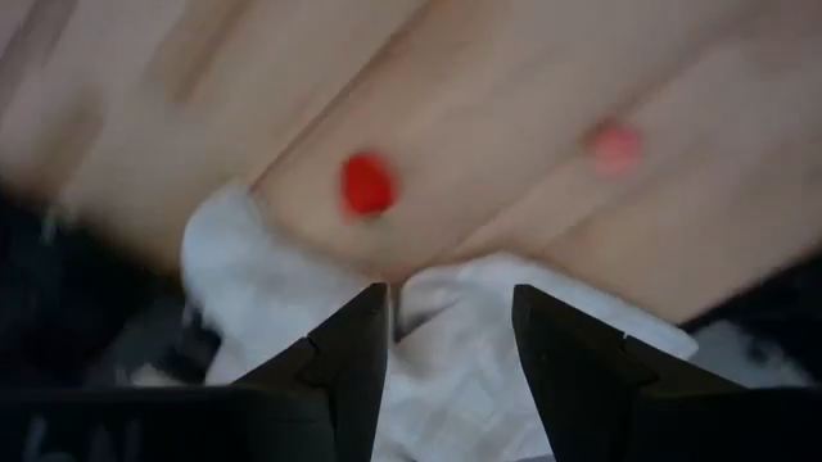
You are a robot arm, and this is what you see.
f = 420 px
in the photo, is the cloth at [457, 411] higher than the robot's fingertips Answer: No.
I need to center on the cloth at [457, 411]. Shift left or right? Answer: Easy: right.
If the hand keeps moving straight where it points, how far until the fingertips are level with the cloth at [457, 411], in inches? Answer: About 7.6in.
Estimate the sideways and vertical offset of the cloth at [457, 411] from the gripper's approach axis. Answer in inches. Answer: Go 1.1in right and 8.5in down.
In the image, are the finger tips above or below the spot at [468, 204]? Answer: In the image, the finger tips are below the spot at [468, 204].
